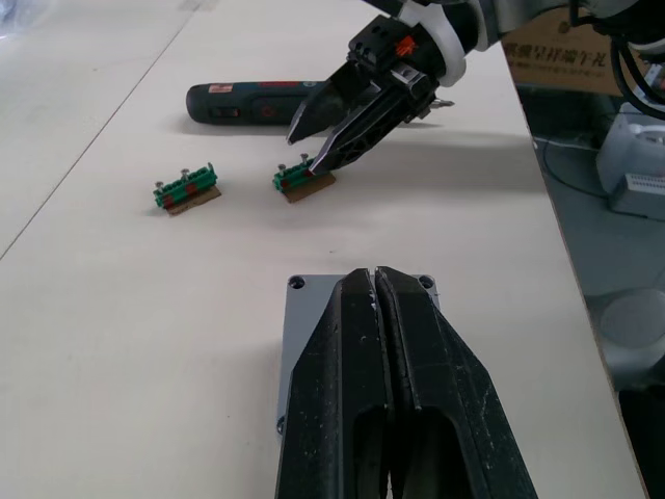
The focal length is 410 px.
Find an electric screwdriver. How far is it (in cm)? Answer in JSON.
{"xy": [256, 102], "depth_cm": 35.3}
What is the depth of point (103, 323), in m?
0.253
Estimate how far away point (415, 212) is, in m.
0.301
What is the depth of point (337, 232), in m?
0.294
